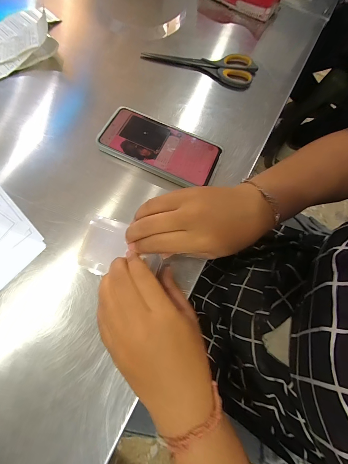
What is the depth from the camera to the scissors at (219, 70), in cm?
38.8
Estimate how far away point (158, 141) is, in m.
0.299
